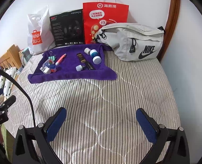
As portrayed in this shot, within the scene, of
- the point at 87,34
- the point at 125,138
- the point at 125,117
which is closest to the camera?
the point at 125,138

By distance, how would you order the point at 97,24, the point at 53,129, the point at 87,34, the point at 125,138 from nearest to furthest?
the point at 53,129
the point at 125,138
the point at 97,24
the point at 87,34

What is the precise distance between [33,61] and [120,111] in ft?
1.94

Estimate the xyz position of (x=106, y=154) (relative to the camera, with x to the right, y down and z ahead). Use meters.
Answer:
(0.014, 0.200, 0.158)

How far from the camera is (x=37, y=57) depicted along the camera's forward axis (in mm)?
425

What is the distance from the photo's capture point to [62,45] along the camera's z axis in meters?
0.47

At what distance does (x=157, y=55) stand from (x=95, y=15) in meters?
0.58

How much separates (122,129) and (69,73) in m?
0.26

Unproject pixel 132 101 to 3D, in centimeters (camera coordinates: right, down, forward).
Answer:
(10.6, 6.4, 26.0)

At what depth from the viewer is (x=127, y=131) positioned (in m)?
0.20

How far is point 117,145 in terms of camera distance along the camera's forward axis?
0.17m

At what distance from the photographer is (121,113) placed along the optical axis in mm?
233

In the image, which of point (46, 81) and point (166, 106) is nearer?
point (166, 106)

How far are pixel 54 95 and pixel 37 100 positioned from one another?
0.282 feet

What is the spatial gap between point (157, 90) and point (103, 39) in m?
0.33

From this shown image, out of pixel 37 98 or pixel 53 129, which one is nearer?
pixel 53 129

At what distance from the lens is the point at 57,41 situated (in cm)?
43.8

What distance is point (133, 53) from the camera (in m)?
0.33

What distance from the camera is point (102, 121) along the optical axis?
219 millimetres

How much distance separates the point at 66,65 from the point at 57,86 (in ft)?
0.39

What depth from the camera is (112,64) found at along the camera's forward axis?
366 mm

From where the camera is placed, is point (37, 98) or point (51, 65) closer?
point (37, 98)

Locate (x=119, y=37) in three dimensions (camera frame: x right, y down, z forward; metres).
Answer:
(0.078, -0.189, 0.299)
